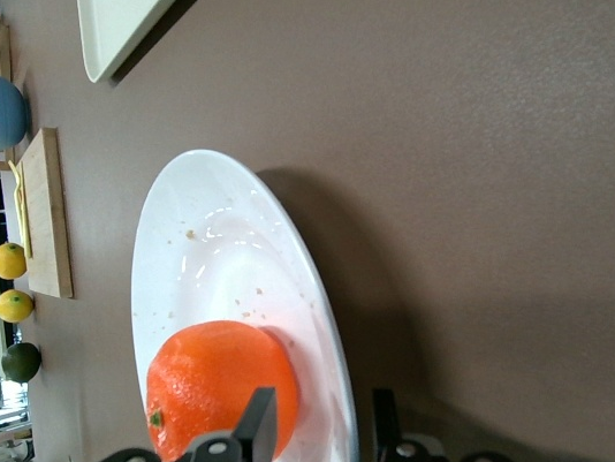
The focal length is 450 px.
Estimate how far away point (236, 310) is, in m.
0.25
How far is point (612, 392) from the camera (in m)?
0.12
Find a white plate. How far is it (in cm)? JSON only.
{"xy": [219, 250], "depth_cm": 24.6}
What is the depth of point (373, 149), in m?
0.17
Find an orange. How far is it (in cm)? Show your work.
Pixel: (206, 371)
Edges: (146, 394), (296, 386)
Size in the image = sqrt((296 - 146)^2 + (394 - 386)^2) = 150 px
True size ≈ 6.7 cm
Depth = focal length * true size / size in the image = 450 * 6.7 / 150 = 20.1 cm
